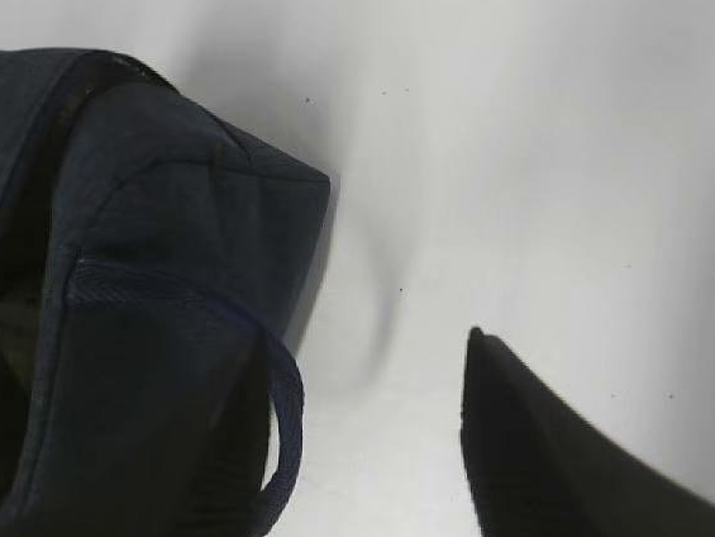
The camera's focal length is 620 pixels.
How far does the spot at pixel (443, 109) lie from the point of view of this shot?
=> 37.0 centimeters.
How far does the spot at pixel (604, 284) lie from the point of view of this shot?
=> 34.5 centimeters.
How far does the spot at pixel (630, 433) lie from the point of view of this shot?
=> 34.0 centimeters.
How far does the spot at pixel (587, 376) lie from the point of view of this shot?
=> 34.6 centimeters.
How far does the spot at pixel (458, 74) lie from the point of view of this shot?
=> 36.8 centimeters.
How far does the spot at pixel (644, 359) lie from the point of view of this shot?
=> 33.8 centimeters.
